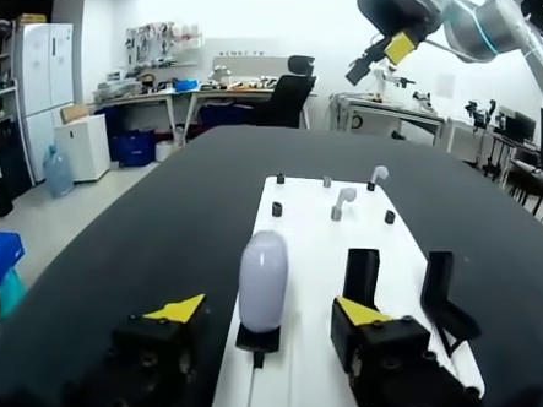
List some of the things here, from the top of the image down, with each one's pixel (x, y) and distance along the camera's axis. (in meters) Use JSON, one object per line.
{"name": "black office chair", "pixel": [283, 109], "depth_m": 1.925}
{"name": "white cabinet", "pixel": [83, 141], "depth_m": 1.906}
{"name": "blue box", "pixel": [132, 148], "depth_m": 2.401}
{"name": "blue water bottle", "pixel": [55, 166], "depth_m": 1.741}
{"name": "light purple bulb", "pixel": [264, 267], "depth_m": 0.115}
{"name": "black plastic bracket", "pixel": [455, 326], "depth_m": 0.114}
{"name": "black plastic bracket", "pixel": [260, 345], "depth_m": 0.109}

